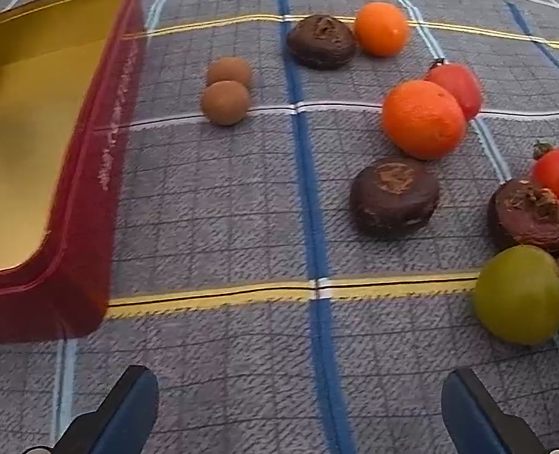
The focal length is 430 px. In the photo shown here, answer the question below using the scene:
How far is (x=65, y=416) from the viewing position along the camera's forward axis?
133 millimetres

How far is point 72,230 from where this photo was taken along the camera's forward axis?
0.134m

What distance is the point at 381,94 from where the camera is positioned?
0.234 m

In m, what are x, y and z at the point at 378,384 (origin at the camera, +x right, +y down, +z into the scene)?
(0.035, 0.055, 0.139)

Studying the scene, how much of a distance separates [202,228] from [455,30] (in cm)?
25.3

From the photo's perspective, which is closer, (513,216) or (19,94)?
(513,216)

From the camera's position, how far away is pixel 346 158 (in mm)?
203

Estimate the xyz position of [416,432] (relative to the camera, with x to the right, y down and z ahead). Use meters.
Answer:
(0.046, 0.070, 0.127)

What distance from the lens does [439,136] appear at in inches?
7.13

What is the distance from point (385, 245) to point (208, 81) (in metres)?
0.131

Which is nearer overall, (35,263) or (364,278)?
(35,263)

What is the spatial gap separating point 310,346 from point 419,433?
50mm

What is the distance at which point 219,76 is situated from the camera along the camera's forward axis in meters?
0.218

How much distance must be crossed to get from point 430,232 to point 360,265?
0.123 feet

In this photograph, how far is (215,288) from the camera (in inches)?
6.45

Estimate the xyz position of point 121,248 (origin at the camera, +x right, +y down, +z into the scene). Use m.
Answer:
(-0.070, 0.009, 0.177)

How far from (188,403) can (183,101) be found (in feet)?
0.548

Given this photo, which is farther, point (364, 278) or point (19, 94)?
point (19, 94)

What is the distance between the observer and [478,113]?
22.8cm

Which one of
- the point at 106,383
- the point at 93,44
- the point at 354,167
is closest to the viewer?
the point at 106,383

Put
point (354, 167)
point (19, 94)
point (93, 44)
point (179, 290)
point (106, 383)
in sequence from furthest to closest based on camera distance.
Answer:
point (93, 44)
point (19, 94)
point (354, 167)
point (179, 290)
point (106, 383)

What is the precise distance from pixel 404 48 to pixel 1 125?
0.278 m

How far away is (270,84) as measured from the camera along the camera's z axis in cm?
23.9
